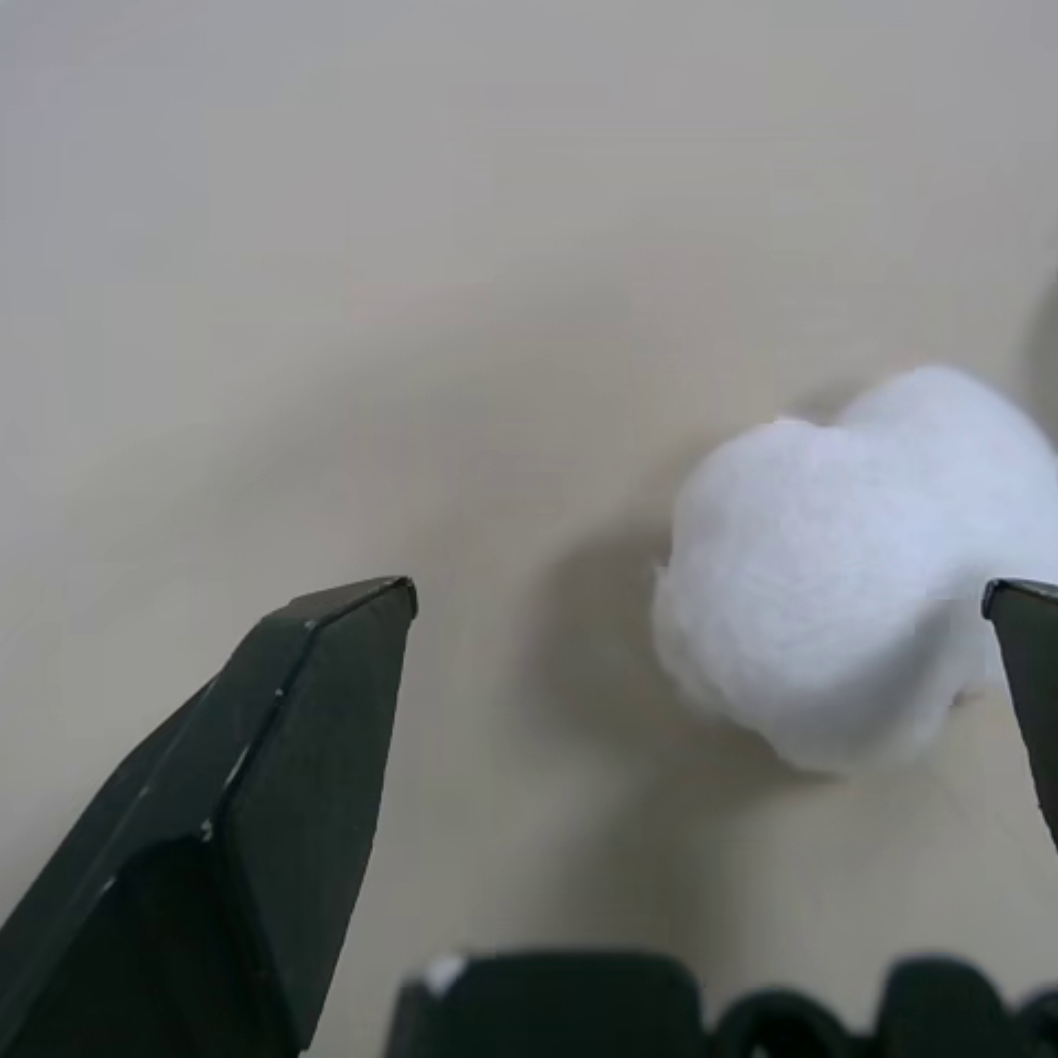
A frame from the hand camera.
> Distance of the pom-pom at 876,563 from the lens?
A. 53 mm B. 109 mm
B
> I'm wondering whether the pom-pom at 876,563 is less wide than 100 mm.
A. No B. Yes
B
